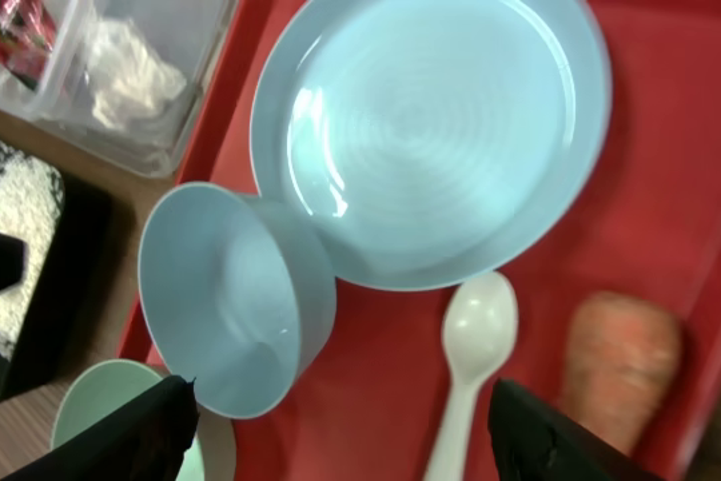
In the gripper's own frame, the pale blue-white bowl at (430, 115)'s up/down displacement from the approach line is 3.4 cm up.
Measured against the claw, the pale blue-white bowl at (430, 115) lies right.
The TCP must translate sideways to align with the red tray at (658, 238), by 14.4 cm to the right.
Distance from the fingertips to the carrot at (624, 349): 12.9 cm.
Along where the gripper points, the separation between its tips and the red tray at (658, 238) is 10.6 cm.
